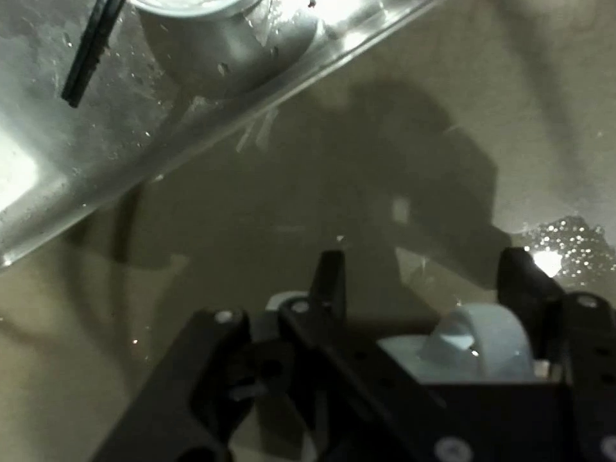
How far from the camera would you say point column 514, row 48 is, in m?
approximately 0.142 m
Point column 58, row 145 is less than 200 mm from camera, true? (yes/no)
no
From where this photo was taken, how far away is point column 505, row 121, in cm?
approximately 14.9 cm
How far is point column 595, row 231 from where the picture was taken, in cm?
approximately 16.2 cm
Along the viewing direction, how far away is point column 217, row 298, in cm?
approximately 16.7 cm
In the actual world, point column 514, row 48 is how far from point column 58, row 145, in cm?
approximately 29.9 cm
